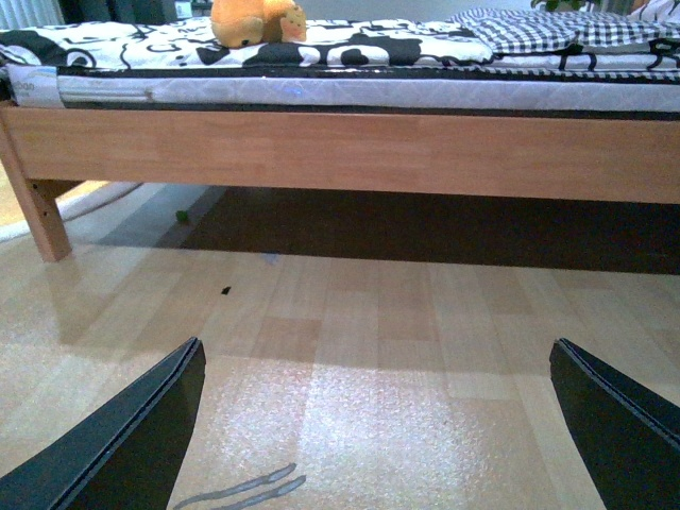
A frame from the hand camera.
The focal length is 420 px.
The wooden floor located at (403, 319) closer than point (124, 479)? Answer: no
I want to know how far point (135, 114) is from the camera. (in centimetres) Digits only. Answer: 90.6
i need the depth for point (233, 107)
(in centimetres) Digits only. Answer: 91.0
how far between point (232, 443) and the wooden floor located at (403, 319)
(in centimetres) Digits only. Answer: 45.3
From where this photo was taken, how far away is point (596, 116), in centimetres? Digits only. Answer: 85.2
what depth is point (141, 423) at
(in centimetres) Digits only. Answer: 7.5
